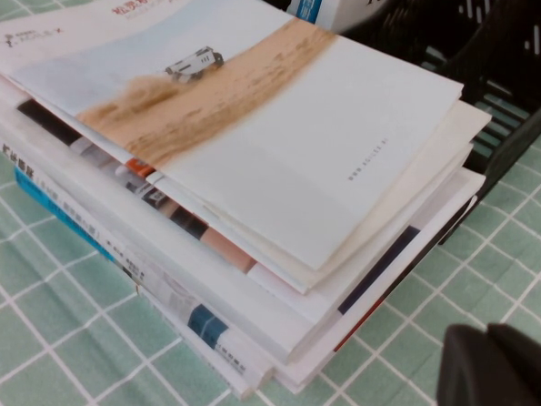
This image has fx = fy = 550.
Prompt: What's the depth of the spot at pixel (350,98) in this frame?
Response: 37.6 centimeters

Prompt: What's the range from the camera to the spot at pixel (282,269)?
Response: 27.0 centimeters

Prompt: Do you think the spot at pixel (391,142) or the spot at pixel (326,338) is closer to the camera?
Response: the spot at pixel (326,338)

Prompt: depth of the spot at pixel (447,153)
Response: 35.6 centimeters

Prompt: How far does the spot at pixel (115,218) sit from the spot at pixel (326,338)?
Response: 12.8 centimeters

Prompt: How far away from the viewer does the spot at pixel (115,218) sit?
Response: 29.6 centimeters

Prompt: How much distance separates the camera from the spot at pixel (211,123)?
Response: 33.9 centimeters

